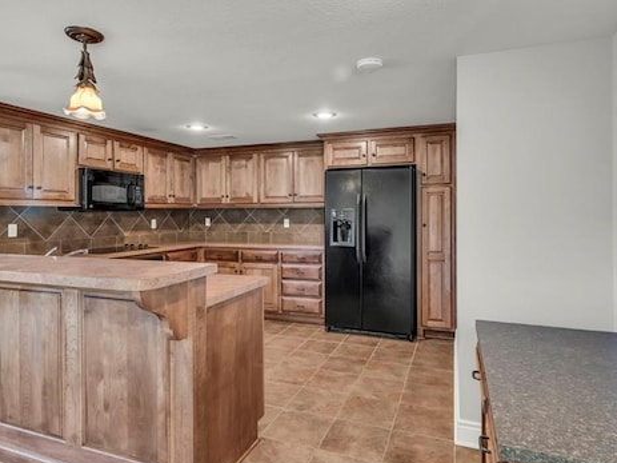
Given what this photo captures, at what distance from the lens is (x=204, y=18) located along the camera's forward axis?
1.74 metres

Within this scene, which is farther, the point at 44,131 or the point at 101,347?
the point at 44,131

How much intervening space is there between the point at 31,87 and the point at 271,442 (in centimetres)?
277

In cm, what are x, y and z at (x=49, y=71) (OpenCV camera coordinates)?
(-156, -97, 234)

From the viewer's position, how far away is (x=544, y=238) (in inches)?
80.7

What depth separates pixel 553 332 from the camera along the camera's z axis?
1.89 meters

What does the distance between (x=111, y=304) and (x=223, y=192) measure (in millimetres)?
3603

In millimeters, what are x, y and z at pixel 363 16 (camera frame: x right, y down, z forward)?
(241, -953, 1752)

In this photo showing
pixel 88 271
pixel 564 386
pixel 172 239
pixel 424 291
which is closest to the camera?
pixel 564 386

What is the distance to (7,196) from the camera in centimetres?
312

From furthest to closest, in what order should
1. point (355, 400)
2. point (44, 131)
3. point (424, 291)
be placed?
point (424, 291)
point (44, 131)
point (355, 400)

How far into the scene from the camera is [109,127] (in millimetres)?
3957

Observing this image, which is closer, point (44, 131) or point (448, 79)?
point (448, 79)

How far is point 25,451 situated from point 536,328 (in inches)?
101

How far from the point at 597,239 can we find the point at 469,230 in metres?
0.57

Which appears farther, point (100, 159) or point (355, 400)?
point (100, 159)

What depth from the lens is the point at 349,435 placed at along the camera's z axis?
92.9 inches

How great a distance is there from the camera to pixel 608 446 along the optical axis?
1003mm

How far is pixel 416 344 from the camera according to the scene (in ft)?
13.1

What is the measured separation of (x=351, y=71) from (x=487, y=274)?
1.44 metres

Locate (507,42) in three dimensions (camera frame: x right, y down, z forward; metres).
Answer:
(0.99, -0.95, 2.01)

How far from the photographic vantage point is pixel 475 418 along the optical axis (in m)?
2.25

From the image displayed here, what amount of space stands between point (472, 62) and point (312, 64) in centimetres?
89
